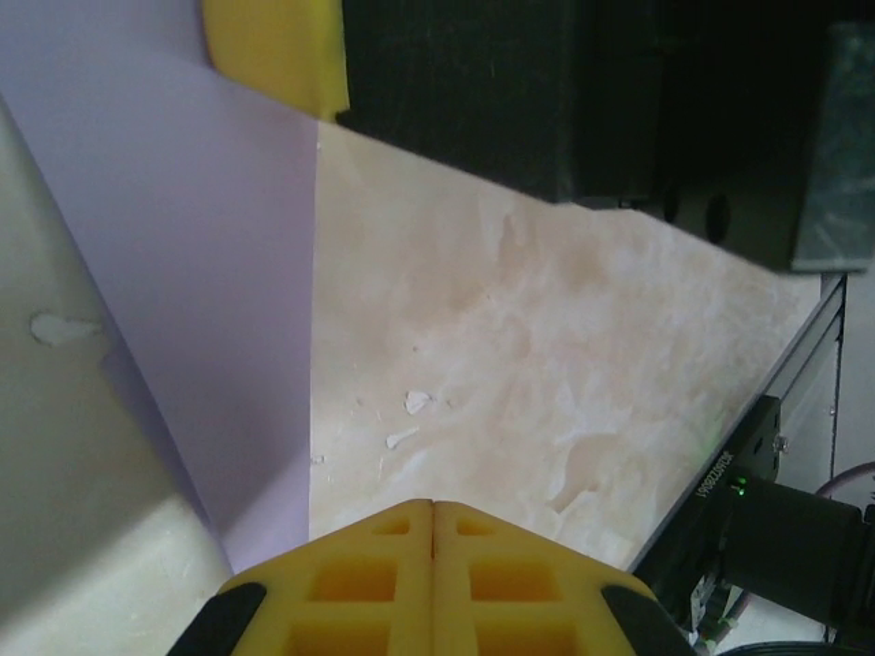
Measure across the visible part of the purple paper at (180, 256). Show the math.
Physical size ≈ 4.6 cm
Opposite edges: (103, 295), (314, 191)
Size in pixels = sqrt((314 - 103)^2 + (295 - 191)^2) = 235 px
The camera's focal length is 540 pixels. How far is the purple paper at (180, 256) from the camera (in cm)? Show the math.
Depth = focal length * physical size / size in pixels = 540 * 4.6 / 235 = 10.6 cm
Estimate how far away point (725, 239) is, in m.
0.07
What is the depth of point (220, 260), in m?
0.10
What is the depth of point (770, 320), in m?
0.35
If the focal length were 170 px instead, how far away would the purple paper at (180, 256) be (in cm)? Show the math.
Depth = focal length * physical size / size in pixels = 170 * 4.6 / 235 = 3.3 cm
